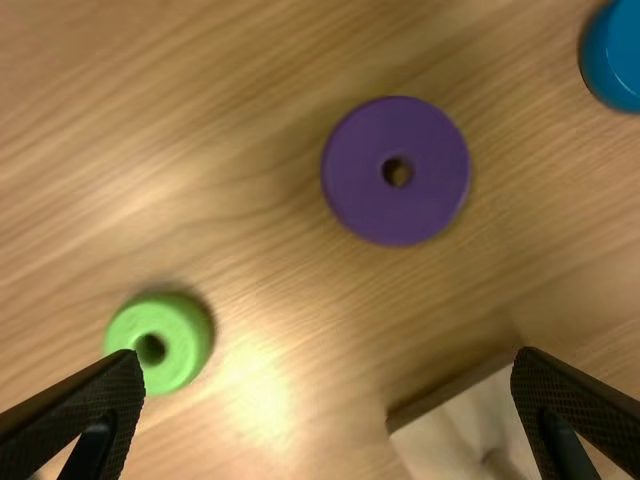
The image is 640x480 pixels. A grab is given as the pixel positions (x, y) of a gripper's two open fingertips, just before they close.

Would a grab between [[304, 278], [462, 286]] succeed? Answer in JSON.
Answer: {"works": false, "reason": "misses"}

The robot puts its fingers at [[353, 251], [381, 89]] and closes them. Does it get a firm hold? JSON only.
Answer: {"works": true}

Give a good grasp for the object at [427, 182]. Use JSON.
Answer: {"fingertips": [[348, 101], [433, 247]]}

